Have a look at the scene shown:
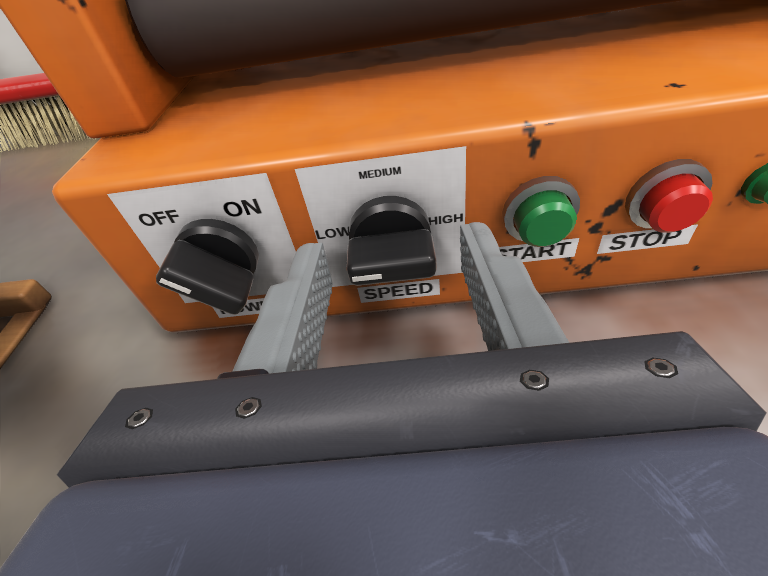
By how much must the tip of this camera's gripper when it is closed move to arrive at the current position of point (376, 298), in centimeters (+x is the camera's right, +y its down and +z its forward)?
(-0.8, 1.8, 4.2)

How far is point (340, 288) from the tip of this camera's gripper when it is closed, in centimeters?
4.7

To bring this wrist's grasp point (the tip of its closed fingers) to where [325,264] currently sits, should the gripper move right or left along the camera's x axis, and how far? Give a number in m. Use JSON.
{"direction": "left", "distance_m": 0.027}

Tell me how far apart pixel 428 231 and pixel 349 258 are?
0.03 m

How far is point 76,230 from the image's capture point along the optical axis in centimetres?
31.7

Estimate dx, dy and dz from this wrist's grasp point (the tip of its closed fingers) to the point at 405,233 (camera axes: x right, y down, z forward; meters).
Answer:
(0.005, -0.008, -0.003)

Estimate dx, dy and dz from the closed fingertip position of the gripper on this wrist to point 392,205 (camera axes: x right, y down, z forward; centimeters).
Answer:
(-0.1, -1.9, -0.7)

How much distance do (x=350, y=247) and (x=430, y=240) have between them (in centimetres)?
3.1

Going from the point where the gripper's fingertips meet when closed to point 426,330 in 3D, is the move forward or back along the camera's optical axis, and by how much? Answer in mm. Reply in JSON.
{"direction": "forward", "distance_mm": 42}

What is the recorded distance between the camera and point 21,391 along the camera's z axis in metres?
0.21

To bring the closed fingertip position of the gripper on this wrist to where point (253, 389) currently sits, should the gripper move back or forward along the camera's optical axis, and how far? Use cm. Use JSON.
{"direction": "back", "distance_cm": 8.6}

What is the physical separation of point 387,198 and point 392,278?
1.24 inches

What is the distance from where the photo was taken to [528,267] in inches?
7.62

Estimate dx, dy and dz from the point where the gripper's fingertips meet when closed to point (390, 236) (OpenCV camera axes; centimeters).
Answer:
(-0.1, -0.7, -0.3)

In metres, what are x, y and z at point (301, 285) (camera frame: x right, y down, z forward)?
(-0.027, -0.001, 0.133)

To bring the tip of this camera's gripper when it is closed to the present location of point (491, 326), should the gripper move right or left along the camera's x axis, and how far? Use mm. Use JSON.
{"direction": "right", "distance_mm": 26}

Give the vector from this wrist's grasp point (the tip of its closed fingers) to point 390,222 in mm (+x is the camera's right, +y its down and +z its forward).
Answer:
(-1, -13, -3)

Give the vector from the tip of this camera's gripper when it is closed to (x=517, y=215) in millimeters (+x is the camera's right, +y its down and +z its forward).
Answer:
(50, -16, 0)

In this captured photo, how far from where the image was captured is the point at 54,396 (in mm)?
207

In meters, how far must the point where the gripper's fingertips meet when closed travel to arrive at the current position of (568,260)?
0.09
